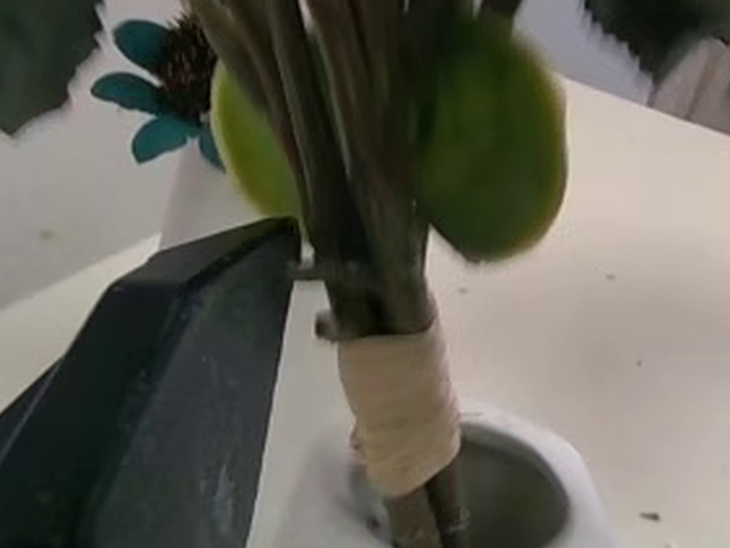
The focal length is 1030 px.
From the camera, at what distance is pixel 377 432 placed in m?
0.139

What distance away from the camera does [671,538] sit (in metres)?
0.346

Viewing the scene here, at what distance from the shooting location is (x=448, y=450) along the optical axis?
0.468 ft

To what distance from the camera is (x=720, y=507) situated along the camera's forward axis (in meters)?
0.364

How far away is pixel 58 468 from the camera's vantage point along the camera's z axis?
0.067 m

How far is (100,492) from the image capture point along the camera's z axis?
0.213 ft

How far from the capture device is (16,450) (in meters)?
0.069
